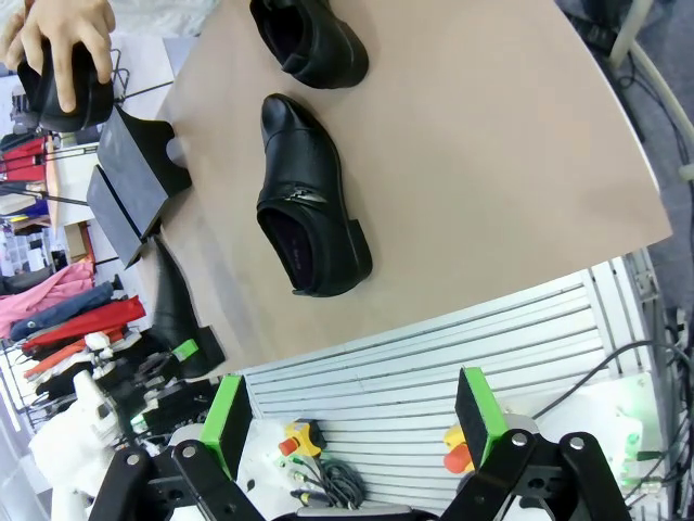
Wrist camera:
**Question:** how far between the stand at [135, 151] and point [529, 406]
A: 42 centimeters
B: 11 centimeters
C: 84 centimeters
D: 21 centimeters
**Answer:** C: 84 centimeters

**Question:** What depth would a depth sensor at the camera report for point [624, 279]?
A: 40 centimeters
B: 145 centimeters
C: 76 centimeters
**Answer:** A: 40 centimeters

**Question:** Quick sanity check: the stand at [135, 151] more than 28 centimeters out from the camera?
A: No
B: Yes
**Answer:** B: Yes

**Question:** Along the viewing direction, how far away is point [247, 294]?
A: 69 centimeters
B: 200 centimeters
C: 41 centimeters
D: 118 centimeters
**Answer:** A: 69 centimeters

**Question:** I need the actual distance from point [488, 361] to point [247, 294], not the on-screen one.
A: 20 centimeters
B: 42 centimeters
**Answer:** B: 42 centimeters

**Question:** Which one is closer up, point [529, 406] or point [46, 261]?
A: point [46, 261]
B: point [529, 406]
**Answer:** B: point [529, 406]

